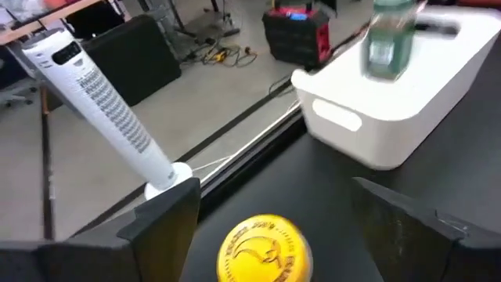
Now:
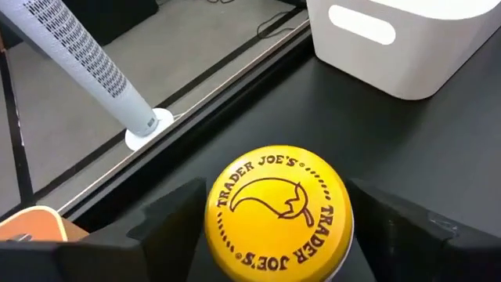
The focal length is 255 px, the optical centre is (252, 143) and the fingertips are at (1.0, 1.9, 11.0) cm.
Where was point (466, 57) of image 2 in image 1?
[421, 137]
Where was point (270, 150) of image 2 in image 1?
[260, 218]
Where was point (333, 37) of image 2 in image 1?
[319, 122]
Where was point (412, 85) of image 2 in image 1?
[381, 161]
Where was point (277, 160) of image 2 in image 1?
[263, 225]
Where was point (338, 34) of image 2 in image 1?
[321, 120]
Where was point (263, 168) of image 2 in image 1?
[254, 230]
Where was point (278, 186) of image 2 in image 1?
[263, 242]
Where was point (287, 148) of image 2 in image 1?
[271, 217]
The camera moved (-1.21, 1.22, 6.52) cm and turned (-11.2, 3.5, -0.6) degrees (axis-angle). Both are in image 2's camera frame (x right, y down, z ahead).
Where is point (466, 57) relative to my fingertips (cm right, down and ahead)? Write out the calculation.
Same point in image 1: (421, 137)
Lens distortion: small
With the camera's turn undone = (421, 137) rotated by (11.2, -3.5, 0.6) degrees = (403, 89)
Disparity in x = 403 - 466 = -63 px
Pixels from centre = 403 - 252 = 151 px
Depth = (focal length × move right - pixels from centre × move ahead) / disparity = (255 × (-1.21) - 151 × 6.52) / (-63) = (-308.55 - 984.52) / (-63) = -1293.07 / (-63) = 20.5 cm
Right of the camera ≈ 17.4 cm
Down from the camera ≈ -7.0 cm
From the fingertips = (right, down, depth) - fingertips = (17.4, -7.0, 20.5) - (1.0, 1.9, 11.0) = (16.4, -8.9, 9.5) cm
Would the fingertips close on that exact spot? no
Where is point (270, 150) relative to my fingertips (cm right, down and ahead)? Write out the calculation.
Same point in image 1: (260, 218)
Lens distortion: small
With the camera's turn undone = (260, 218) rotated by (11.2, -3.5, 0.6) degrees = (244, 166)
Disparity in x = 244 - 270 = -26 px
Pixels from centre = 244 - 252 = -8 px
Depth = (focal length × move right - pixels from centre × move ahead) / disparity = (255 × (-1.21) - (-8) × 6.52) / (-26) = (-308.55 - (-52.16)) / (-26) = -256.39 / (-26) = 9.9 cm
Right of the camera = (x - centre x) × depth / focal length = (270 - 252) × 9.9 / 255 = 0.7 cm
Down from the camera = (y - centre y) × depth / focal length = (150 - 143) × 9.9 / 255 = 0.3 cm
From the fingertips = (right, down, depth) - fingertips = (0.7, 0.3, 9.9) - (1.0, 1.9, 11.0) = (-0.3, -1.6, -1.1) cm
Would the fingertips close on that exact spot? no
